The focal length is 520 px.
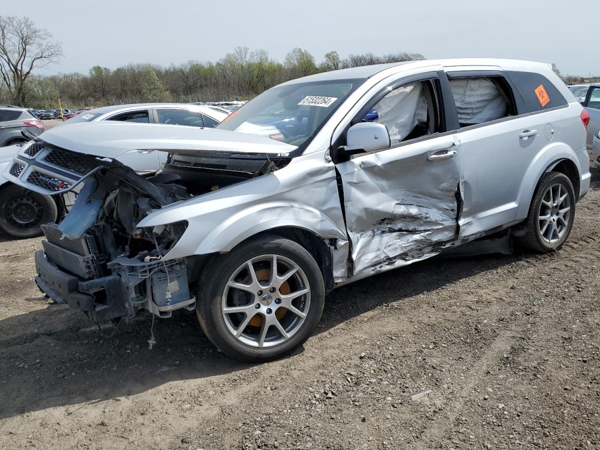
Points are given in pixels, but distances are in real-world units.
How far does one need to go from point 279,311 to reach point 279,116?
172cm

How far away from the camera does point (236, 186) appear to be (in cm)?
335

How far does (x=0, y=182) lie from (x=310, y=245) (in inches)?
209

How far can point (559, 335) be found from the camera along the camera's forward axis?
3.64m

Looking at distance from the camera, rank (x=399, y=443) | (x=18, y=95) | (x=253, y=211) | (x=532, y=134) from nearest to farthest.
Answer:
1. (x=399, y=443)
2. (x=253, y=211)
3. (x=532, y=134)
4. (x=18, y=95)

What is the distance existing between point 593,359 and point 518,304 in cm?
92

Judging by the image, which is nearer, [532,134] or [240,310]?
[240,310]

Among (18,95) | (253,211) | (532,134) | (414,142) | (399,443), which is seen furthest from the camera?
(18,95)

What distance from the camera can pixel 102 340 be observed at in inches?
157

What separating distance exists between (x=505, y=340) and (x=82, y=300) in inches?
112

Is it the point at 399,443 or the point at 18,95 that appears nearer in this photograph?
the point at 399,443

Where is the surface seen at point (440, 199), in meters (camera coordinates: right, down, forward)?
(1.16, -0.21, 4.25)

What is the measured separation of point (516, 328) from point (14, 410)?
3.39 m

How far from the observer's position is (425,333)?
3.78 meters

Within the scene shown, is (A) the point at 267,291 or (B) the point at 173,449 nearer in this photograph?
(B) the point at 173,449

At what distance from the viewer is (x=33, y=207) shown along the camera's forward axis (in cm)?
733

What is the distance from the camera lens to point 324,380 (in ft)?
10.7

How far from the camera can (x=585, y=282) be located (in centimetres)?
454

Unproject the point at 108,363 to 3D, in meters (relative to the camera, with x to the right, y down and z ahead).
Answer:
(-1.33, 0.97, 3.63)

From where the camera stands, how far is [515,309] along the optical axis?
412 cm

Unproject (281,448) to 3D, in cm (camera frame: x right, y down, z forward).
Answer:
(-9, 114, 266)

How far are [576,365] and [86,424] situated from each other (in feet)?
9.82

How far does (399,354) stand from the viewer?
3.52 m
